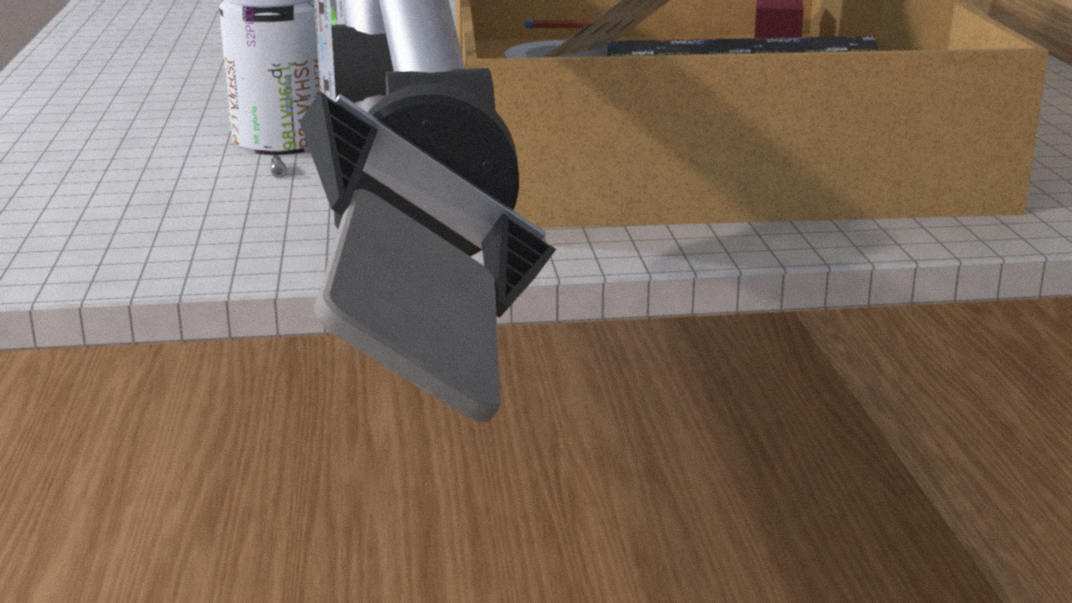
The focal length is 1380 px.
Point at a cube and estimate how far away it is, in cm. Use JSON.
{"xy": [779, 18], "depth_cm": 143.0}
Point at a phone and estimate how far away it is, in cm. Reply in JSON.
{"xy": [414, 306], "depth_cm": 47.7}
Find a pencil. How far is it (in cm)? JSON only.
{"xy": [556, 23], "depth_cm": 123.4}
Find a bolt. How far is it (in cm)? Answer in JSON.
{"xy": [278, 167], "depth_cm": 108.0}
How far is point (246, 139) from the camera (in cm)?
113.1
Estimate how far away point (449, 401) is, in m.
0.441
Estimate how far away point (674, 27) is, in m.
1.525
